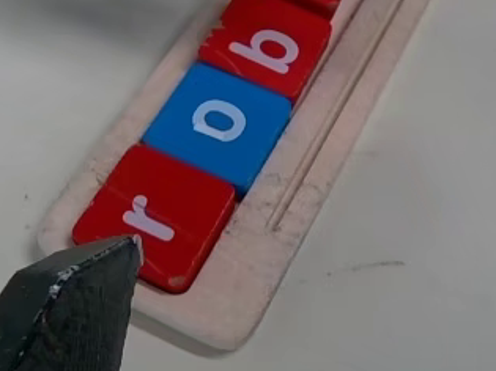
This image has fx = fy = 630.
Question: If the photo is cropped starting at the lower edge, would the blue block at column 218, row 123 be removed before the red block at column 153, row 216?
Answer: No.

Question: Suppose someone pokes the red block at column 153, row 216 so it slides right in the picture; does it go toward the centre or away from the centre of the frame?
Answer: Toward the centre.

